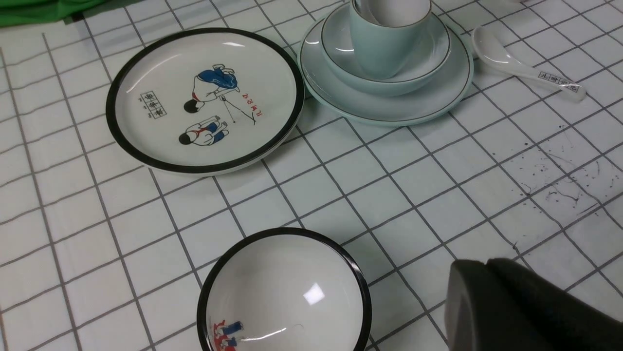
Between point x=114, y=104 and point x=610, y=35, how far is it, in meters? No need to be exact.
0.56

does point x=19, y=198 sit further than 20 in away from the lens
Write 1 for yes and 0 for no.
0

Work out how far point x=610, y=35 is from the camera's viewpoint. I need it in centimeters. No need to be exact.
52

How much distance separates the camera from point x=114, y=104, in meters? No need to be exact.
0.43

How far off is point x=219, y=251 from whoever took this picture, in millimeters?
368

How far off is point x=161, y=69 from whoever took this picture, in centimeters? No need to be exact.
47

